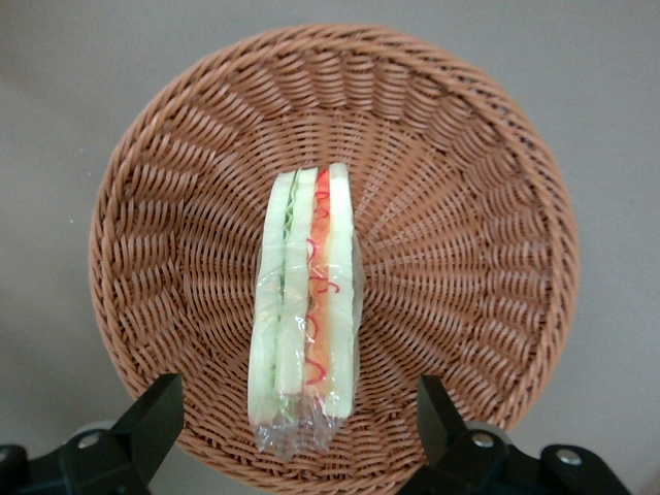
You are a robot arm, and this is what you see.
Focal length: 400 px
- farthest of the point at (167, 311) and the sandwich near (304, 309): point at (167, 311)
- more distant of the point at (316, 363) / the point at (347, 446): point at (347, 446)
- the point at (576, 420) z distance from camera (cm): 30.7
